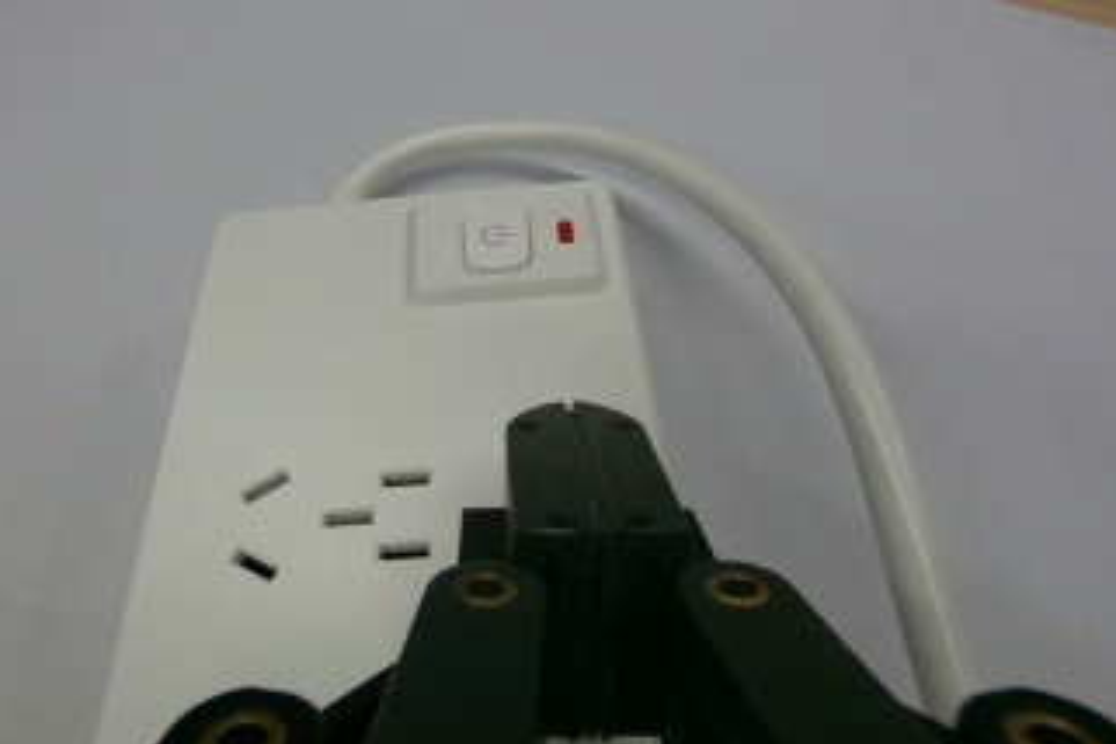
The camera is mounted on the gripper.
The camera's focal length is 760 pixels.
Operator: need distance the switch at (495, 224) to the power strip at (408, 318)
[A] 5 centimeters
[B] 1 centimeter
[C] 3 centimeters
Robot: [C]
